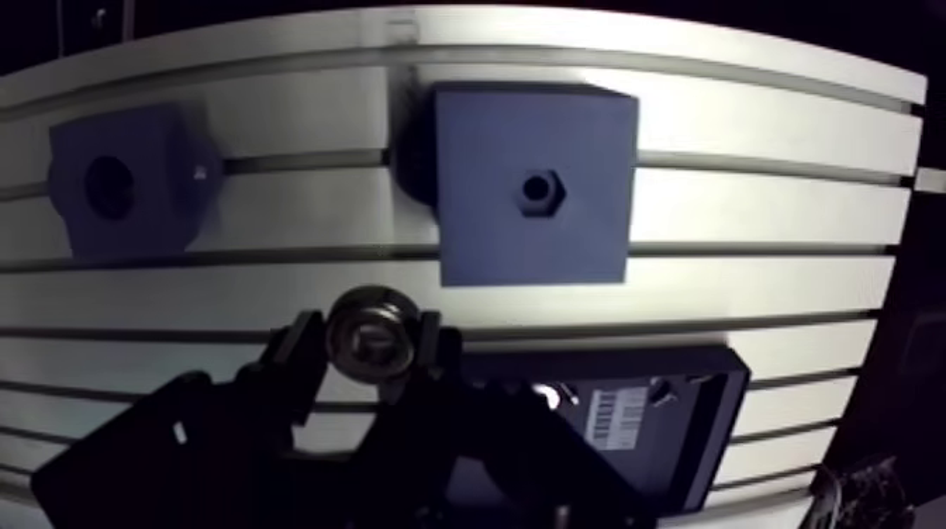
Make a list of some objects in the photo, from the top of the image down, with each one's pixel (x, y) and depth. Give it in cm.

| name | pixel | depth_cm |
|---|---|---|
| blue plastic block | [535, 183] | 20.6 |
| blue plastic block | [131, 183] | 25.2 |

